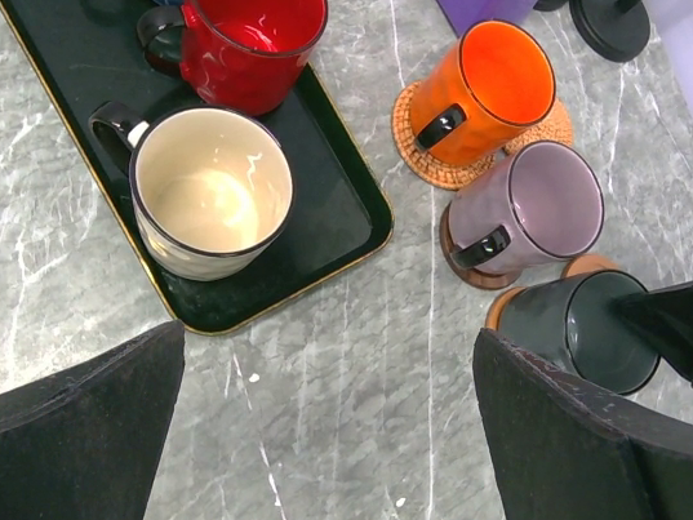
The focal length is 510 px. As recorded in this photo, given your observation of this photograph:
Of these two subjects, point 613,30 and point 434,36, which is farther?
point 613,30

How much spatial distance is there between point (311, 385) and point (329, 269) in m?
0.087

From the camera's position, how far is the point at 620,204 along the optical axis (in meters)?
0.523

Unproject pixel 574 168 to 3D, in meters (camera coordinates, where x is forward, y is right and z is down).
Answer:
(0.385, 0.174, -0.070)

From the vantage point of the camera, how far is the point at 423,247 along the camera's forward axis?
423 mm

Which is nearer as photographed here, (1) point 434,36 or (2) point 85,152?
(2) point 85,152

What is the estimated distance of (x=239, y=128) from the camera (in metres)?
0.297

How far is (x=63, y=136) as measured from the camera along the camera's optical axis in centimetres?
34.1

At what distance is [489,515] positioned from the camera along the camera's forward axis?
1.272 feet

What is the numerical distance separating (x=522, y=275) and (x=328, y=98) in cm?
22.8

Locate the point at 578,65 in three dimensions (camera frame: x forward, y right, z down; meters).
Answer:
(0.551, 0.253, -0.212)

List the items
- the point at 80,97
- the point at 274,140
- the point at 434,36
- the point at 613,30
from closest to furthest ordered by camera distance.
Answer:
the point at 274,140, the point at 80,97, the point at 434,36, the point at 613,30

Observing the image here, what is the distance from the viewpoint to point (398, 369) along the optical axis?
38.9cm

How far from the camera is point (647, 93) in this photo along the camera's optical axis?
58.4 cm

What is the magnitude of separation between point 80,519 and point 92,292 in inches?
10.26

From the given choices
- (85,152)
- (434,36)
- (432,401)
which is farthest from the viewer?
(434,36)

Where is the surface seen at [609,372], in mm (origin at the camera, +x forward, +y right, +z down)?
(339, 179, 77)

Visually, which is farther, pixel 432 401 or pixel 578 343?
pixel 432 401

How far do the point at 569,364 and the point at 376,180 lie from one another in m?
0.192

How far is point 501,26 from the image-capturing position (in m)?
0.386

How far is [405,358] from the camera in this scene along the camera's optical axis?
15.49 inches

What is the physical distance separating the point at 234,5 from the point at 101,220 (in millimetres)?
177

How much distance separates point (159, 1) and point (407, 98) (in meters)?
0.210
